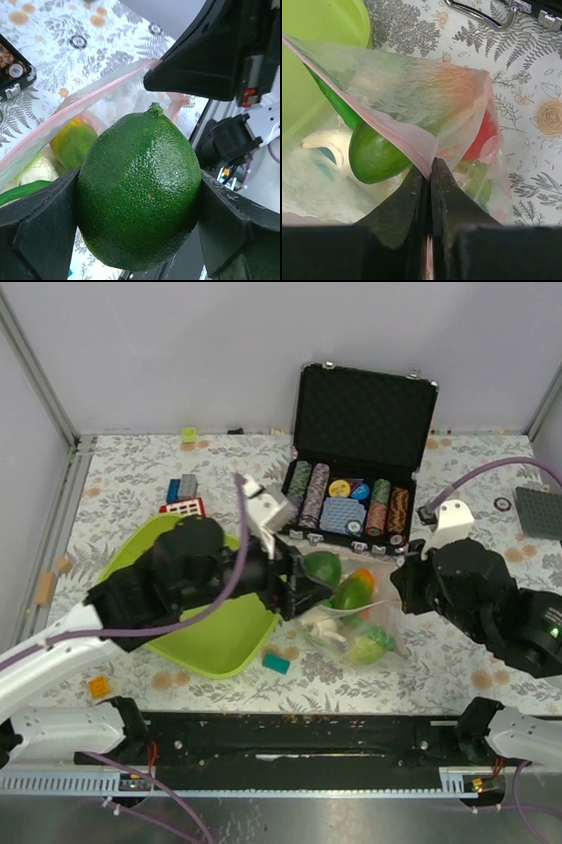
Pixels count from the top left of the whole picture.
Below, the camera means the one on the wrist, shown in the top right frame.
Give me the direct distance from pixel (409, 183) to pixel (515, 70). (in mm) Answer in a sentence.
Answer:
Going straight from pixel (409, 183) to pixel (515, 70) covers 347 millimetres.
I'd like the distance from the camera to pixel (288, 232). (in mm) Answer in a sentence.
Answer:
The distance between the lens and pixel (288, 232) is 34 millimetres.
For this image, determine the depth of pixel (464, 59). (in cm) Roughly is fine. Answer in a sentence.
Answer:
Pixel (464, 59) lies at roughly 44 centimetres from the camera.
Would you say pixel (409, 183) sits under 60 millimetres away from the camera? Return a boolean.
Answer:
False
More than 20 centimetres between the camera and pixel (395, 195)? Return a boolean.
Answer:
False
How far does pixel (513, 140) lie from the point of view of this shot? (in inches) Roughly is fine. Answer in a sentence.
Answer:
The z-distance from the camera to pixel (513, 140) is 16 inches.
